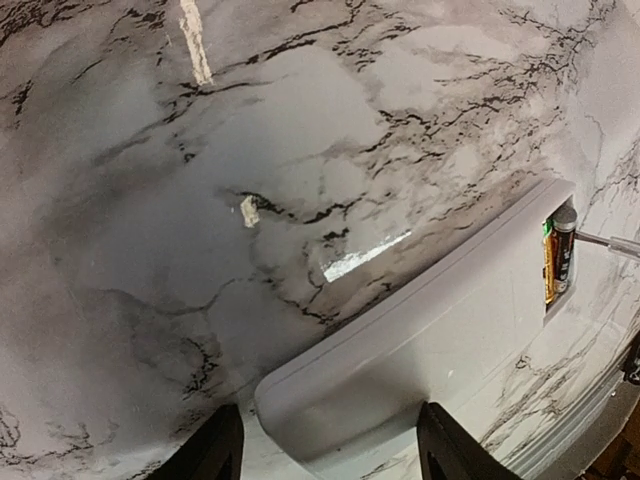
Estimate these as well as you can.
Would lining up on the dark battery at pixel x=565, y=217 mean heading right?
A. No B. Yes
B
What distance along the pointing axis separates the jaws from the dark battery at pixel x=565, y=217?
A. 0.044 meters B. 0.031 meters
B
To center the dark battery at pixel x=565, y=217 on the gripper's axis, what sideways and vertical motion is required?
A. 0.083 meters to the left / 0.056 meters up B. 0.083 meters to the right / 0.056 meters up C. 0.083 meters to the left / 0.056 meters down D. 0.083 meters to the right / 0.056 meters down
B
